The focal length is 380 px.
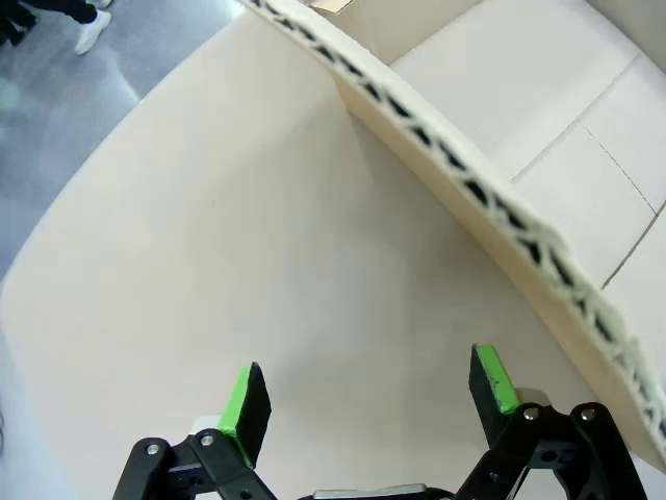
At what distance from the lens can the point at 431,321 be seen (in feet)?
0.77

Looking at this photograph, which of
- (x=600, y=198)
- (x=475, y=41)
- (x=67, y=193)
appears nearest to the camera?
(x=600, y=198)

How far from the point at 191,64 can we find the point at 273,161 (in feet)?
0.47

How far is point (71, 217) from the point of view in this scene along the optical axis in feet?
1.06

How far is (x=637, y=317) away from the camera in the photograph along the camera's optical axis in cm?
19.8

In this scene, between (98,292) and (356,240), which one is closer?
(356,240)

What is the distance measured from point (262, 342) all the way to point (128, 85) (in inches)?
68.96

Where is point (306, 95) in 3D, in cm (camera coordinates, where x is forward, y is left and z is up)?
(27.5, 1.9, 12.3)

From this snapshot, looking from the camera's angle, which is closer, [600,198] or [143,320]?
[600,198]

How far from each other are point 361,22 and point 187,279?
0.22 meters

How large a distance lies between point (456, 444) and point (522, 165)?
0.638 feet

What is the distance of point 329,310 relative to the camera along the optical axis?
251mm

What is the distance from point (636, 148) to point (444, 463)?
0.890ft

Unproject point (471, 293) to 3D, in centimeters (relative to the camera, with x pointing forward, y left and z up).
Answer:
(23.2, -9.1, -2.5)

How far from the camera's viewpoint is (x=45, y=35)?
183.1cm

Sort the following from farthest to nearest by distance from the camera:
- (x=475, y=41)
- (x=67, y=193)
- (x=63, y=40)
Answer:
(x=63, y=40) → (x=67, y=193) → (x=475, y=41)

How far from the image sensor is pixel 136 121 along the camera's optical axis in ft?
1.03

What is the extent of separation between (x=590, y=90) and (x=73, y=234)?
48.3 centimetres

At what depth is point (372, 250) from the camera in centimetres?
25.0

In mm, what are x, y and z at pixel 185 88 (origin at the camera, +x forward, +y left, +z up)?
(304, 132, 151)

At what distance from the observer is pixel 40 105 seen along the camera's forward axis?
66.27 inches

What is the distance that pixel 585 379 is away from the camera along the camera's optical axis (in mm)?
202

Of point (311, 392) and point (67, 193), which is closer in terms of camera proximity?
point (311, 392)
